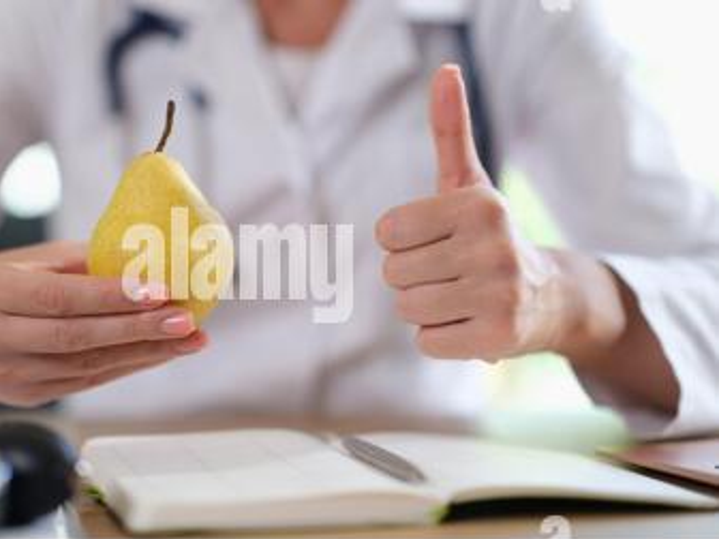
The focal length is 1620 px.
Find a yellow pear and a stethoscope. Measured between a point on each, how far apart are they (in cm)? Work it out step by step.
Yellow pear: pixel (163, 234), depth ≈ 76.1 cm
Stethoscope: pixel (200, 95), depth ≈ 107.1 cm
Gap in the image plane ≈ 10.3 cm
Depth gap = 107.1 − 76.1 = 31.0 cm
Distance = √(gap in the image plane² + depth gap²) = √(10.3² + 31.0²) = 32.7 cm
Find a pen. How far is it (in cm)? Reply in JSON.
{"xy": [384, 460], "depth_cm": 74.1}
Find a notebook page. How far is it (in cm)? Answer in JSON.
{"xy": [230, 469], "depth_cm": 73.4}
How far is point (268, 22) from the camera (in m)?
1.11
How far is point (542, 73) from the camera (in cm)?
102.3
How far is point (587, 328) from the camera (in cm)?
89.8
